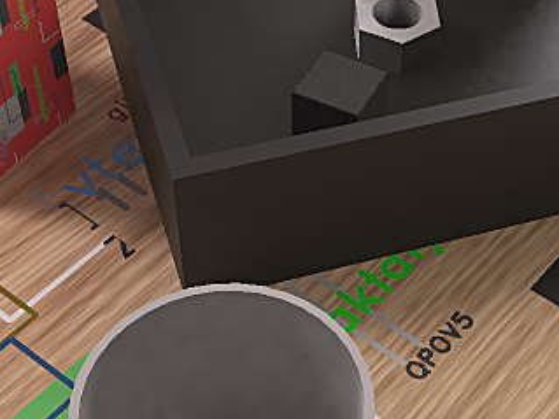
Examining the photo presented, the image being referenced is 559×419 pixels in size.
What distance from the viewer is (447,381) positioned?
19.87 inches

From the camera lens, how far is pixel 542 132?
0.515 m

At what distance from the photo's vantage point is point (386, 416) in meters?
0.495

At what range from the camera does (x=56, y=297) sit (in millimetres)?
537

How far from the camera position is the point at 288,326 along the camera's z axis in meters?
0.428

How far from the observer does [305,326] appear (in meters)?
0.422

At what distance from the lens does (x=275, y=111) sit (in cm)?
60.1
